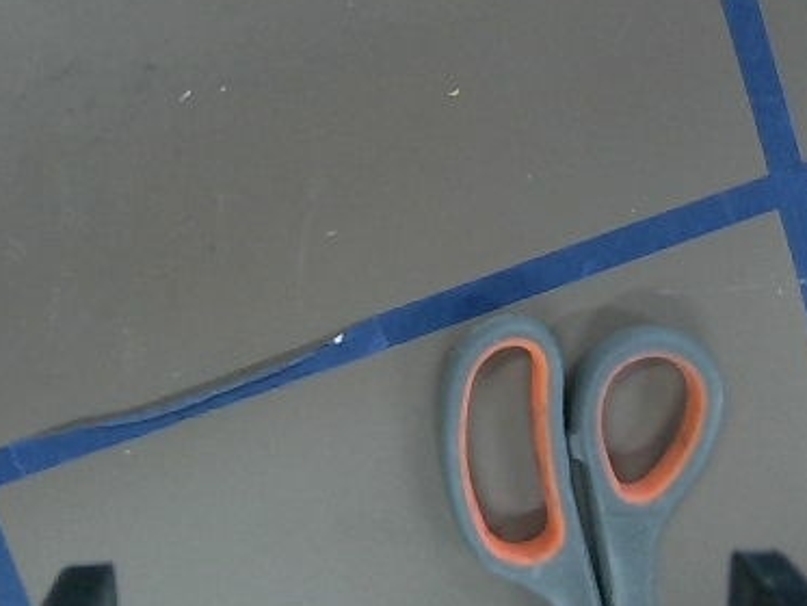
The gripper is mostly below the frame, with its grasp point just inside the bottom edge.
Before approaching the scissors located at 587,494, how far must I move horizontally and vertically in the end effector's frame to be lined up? right: 2.2 inches, down: 1.2 inches
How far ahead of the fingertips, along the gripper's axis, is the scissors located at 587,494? 4.6 inches
